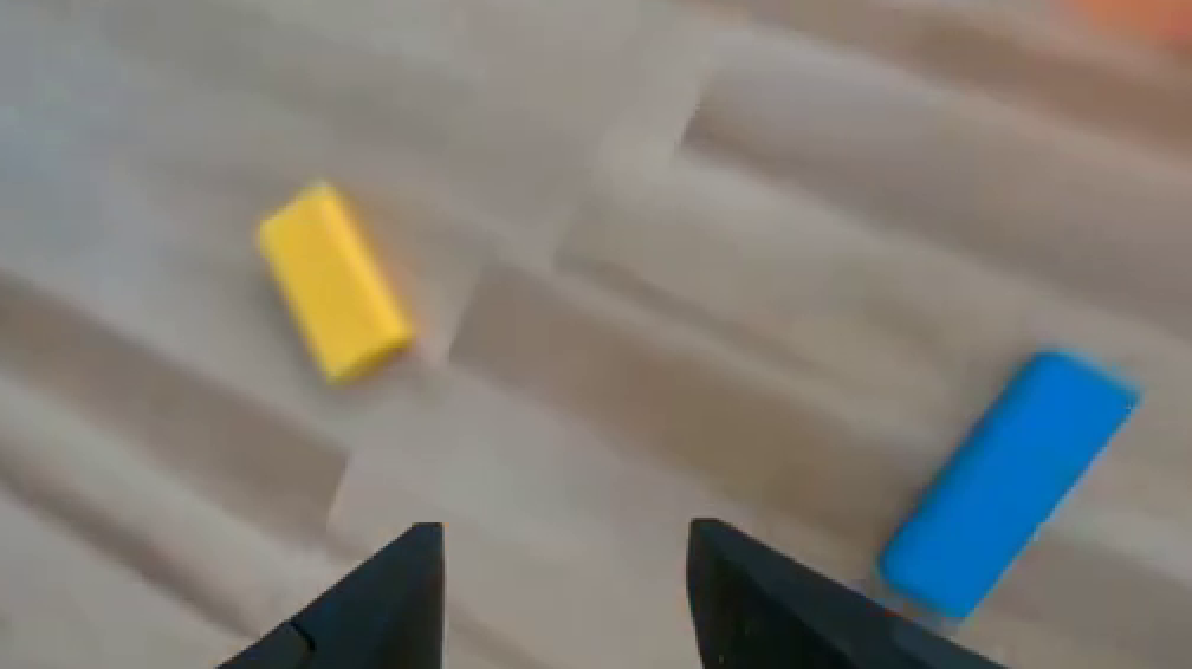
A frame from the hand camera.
**Question:** To close the gap between the small blue block @ (1063, 407) and the yellow block @ (341, 303) by moving only the small blue block @ (1063, 407), which way should the arm slide it in the image, left or right?
**Answer:** left

**Question:** To move the yellow block @ (341, 303) toward the frame edge it is already nearest, should the wrist yaw right or left?
**Answer:** right

